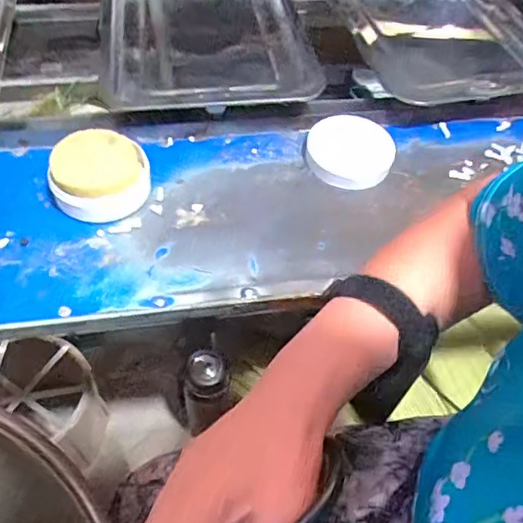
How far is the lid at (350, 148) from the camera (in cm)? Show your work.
Edge pixels: (304, 153), (395, 153)
Physical span ~ 11.1 cm
Span in the image = 395 - 304 = 91 px
Focal length ~ 530 px
Distance = focal length * physical span / span in the image = 530 * 11.1 / 91 = 64.6 cm
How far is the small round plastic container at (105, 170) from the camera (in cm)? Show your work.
Edge pixels: (46, 175), (150, 175)
Physical span ~ 11.2 cm
Span in the image = 150 - 46 = 104 px
Distance = focal length * physical span / span in the image = 530 * 11.2 / 104 = 57.1 cm
